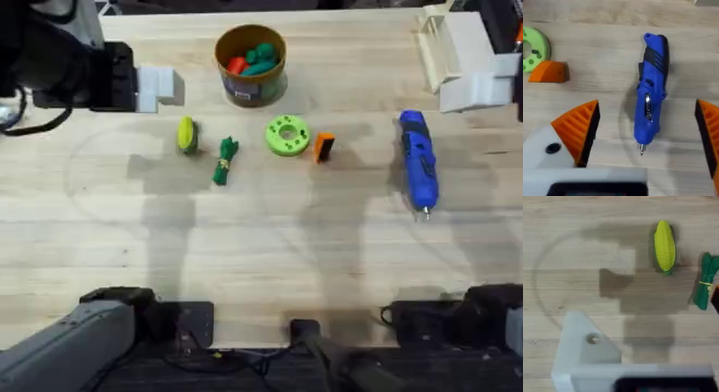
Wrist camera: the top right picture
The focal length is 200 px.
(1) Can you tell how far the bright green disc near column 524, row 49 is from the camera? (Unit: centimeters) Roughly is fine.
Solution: 40 cm
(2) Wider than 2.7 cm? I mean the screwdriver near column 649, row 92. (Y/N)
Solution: Y
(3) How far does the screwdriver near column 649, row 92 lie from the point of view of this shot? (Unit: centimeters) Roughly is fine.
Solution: 35 cm
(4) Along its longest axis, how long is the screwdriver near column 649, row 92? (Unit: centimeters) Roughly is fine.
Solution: 20 cm
